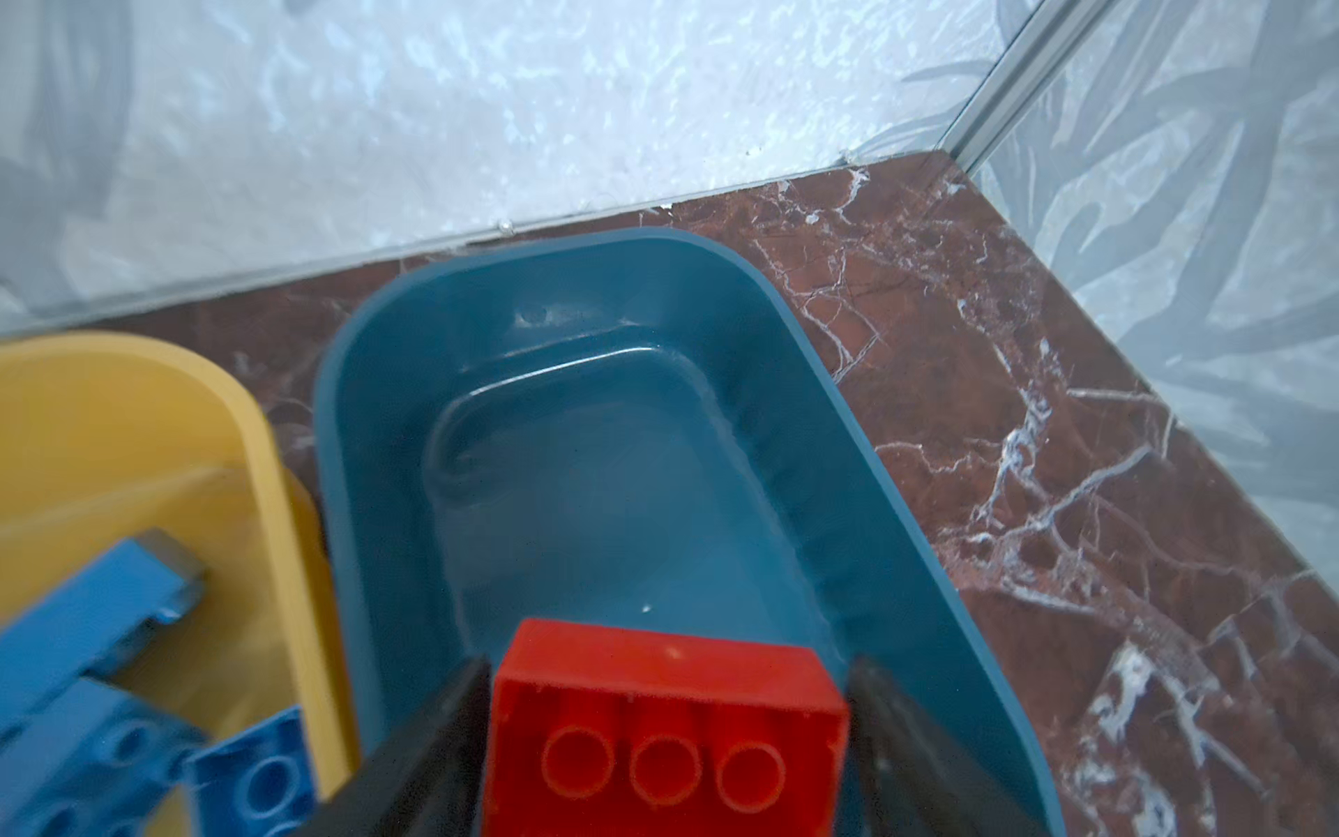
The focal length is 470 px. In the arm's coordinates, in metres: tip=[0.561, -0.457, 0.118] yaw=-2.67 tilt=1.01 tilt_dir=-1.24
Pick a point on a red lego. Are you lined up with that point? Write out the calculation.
Red lego: pixel (653, 734)
Spot straight below the gripper: (663, 688)
Error right in the image ≈ -0.007 m
Error up in the image ≈ -0.007 m
Image right, in the arm's axes = (cos(yaw), sin(yaw)) = (cos(-2.67), sin(-2.67)) = (-0.891, -0.454)
Image up, in the arm's axes = (-sin(yaw), cos(yaw)) = (0.454, -0.891)
Move = error right × image right + error up × image up = -0.007 × (-0.891, -0.454) + (-0.007) × (0.454, -0.891) = (0.003, 0.009) m
Target = tip + move = (0.561, -0.457) + (0.003, 0.009) = (0.564, -0.448) m
Length of the move = √(0.003² + 0.009²) = 0.009 m
Lined up (within 0.02 m)? 0.009 < 0.02, so yes
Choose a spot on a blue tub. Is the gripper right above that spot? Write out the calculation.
Blue tub: pixel (593, 448)
Spot straight below the gripper: (663, 688)
Error right in the image ≈ -0.012 m
Error up in the image ≈ 0.090 m
Image right, in the arm's axes = (cos(yaw), sin(yaw)) = (cos(-2.67), sin(-2.67)) = (-0.891, -0.454)
Image up, in the arm's axes = (-sin(yaw), cos(yaw)) = (0.454, -0.891)
Move = error right × image right + error up × image up = -0.012 × (-0.891, -0.454) + 0.090 × (0.454, -0.891) = (0.052, -0.075) m
Target = tip + move = (0.561, -0.457) + (0.052, -0.075) = (0.613, -0.532) m
Length of the move = √(0.052² + (-0.075)²) = 0.091 m
Lined up (within 0.02 m)? 0.091 ≥ 0.02, so no
